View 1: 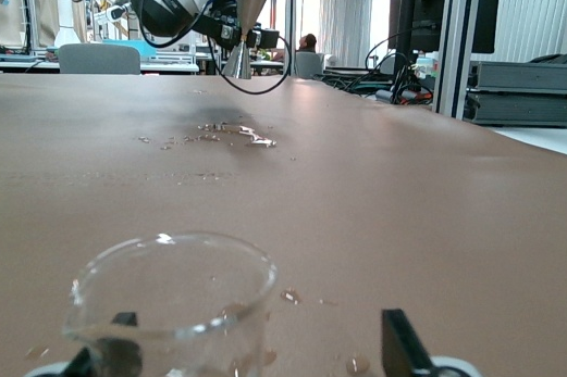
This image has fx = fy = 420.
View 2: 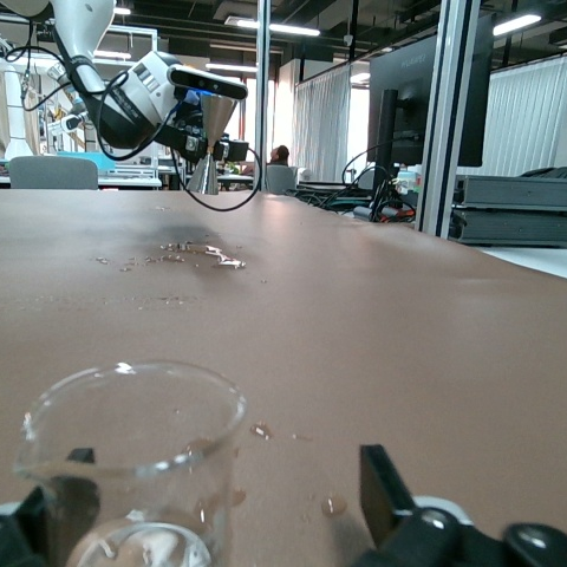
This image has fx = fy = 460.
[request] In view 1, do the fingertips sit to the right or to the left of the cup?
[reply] right
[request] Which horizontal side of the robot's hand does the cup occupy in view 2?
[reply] left
